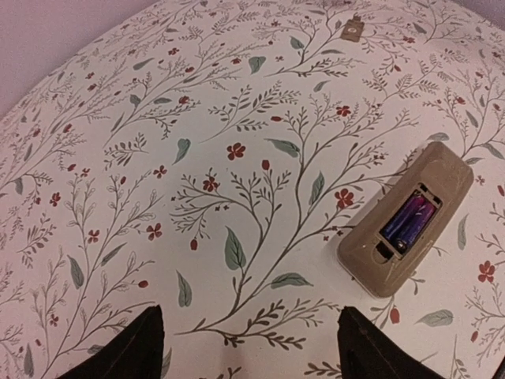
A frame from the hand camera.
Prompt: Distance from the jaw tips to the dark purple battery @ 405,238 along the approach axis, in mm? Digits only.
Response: 54

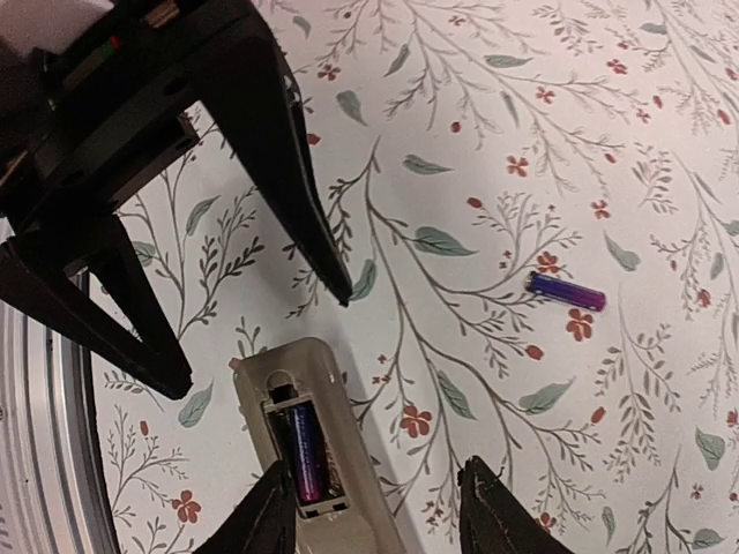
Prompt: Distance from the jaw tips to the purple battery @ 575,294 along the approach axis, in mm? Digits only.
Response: 93

